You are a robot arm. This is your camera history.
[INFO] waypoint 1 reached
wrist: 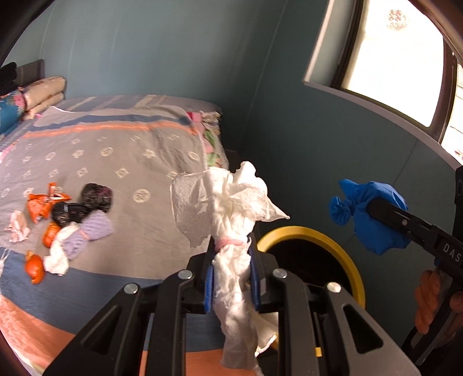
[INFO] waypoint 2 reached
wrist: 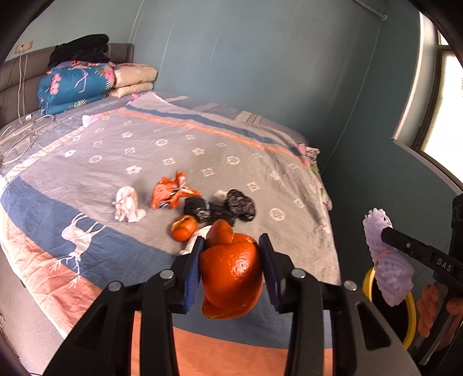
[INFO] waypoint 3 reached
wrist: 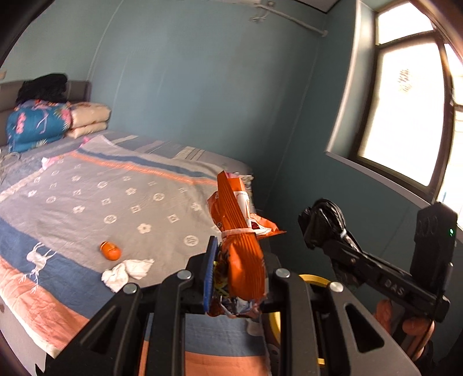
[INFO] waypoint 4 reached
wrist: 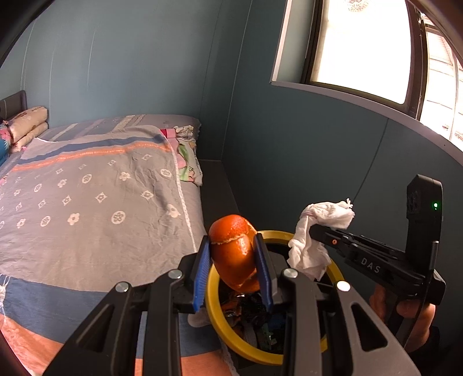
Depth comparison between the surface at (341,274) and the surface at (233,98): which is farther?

surface at (233,98)

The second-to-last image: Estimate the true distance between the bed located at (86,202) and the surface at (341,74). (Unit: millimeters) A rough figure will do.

1579

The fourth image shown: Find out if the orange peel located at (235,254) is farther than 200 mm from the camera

no

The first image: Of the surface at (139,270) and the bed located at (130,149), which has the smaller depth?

surface at (139,270)

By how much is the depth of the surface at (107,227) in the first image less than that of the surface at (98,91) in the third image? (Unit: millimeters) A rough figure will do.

1205

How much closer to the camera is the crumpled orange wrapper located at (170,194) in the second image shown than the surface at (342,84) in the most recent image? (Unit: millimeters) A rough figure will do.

139

